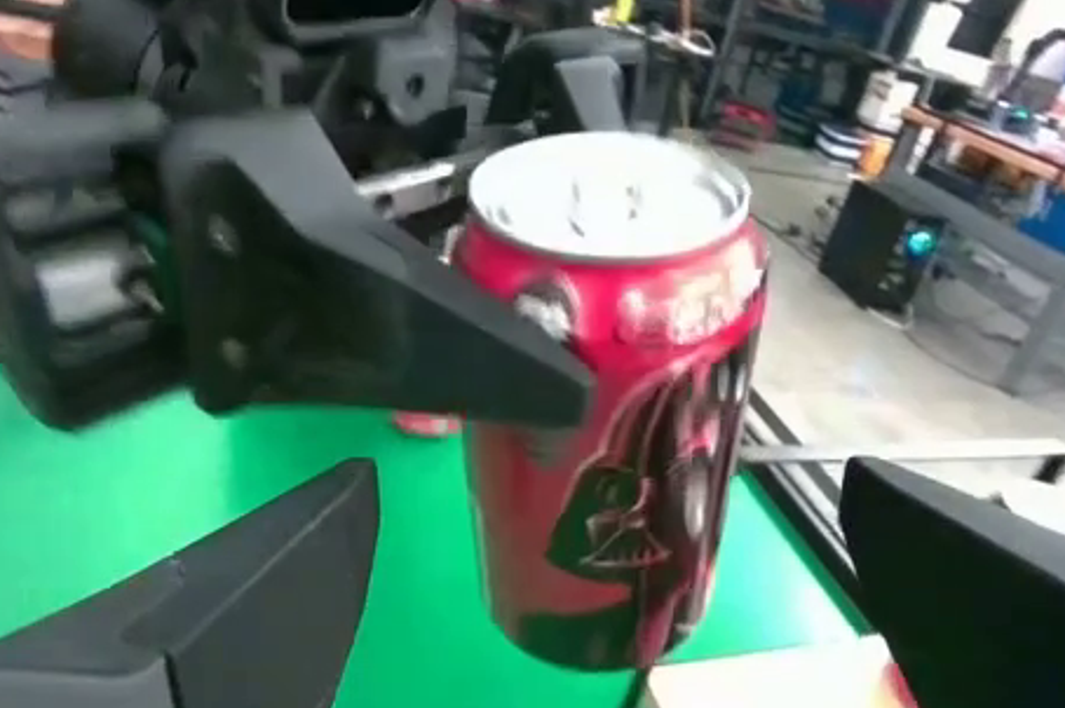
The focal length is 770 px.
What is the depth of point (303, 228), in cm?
13.1
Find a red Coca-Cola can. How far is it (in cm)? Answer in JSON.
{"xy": [611, 240], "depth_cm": 13.2}
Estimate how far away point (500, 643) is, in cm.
42.4
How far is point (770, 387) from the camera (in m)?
2.582
